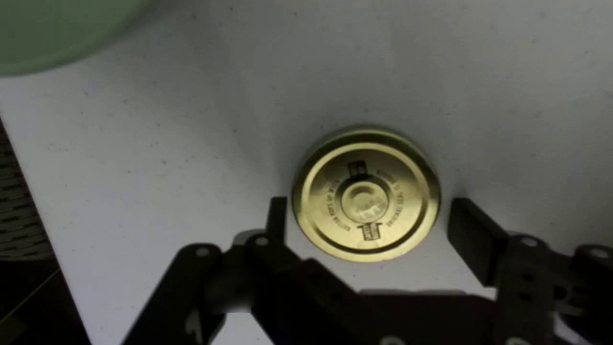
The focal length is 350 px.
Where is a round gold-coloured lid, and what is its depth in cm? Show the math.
Location: (367, 195)
Endpoints: (307, 236), (424, 158)
Apparent size = sqrt((424 - 307)^2 + (236 - 158)^2) = 141 px
Physical size ≈ 6.3 cm
Distance = focal length * physical size / apparent size = 350 * 6.3 / 141 = 15.6 cm
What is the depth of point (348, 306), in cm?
8.2
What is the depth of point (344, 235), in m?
0.162
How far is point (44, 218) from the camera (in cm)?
19.2
